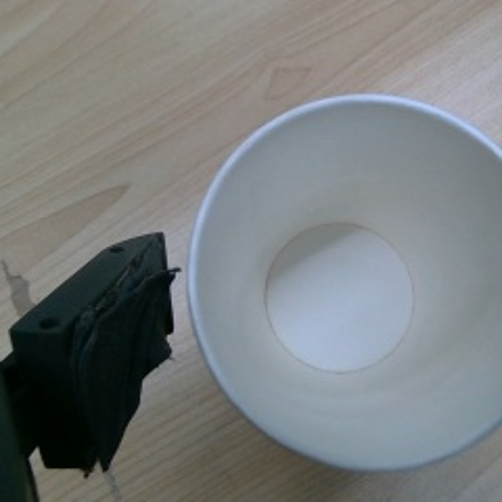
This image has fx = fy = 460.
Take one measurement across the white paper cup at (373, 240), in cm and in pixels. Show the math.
Physical size ≈ 6.8 cm
Edge pixels: (373, 97), (373, 469)
Apparent size = 469 - 97 = 372 px
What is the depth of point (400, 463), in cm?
8.0
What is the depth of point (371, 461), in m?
0.080
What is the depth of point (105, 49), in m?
0.181
